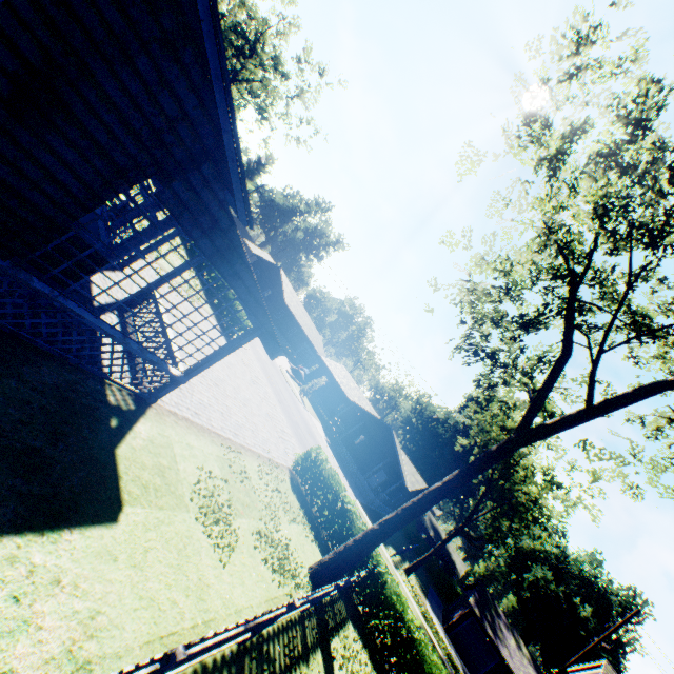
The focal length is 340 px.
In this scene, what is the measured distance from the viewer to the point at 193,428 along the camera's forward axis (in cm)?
991

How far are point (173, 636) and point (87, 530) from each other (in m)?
2.13

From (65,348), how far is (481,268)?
56.9ft

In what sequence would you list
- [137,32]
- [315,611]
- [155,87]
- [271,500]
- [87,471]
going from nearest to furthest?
1. [137,32]
2. [155,87]
3. [87,471]
4. [315,611]
5. [271,500]

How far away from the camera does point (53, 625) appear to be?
153 inches

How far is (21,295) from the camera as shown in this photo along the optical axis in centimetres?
617

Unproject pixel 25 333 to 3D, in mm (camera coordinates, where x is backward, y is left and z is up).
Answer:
(-6004, 5544, 66)

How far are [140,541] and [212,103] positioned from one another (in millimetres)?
7108

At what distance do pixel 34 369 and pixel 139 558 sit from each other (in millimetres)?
3683

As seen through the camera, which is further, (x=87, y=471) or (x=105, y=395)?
(x=105, y=395)

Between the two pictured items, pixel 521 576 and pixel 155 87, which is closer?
pixel 155 87

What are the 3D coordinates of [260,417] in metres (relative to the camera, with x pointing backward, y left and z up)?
(-17.39, 3.94, -4.16)

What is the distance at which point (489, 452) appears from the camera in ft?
37.9

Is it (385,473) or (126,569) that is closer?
(126,569)

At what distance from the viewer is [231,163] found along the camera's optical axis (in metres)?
5.16

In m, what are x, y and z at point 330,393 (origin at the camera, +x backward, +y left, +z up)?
(-47.53, 0.97, -7.95)

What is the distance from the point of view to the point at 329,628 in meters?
10.2

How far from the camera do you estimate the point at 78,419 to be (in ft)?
19.9

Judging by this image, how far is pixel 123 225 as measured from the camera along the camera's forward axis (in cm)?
684

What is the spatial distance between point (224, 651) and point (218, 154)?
855 cm

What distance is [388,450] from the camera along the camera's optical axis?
3688cm

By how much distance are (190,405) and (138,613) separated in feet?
20.4

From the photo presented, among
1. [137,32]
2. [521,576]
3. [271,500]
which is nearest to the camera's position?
[137,32]
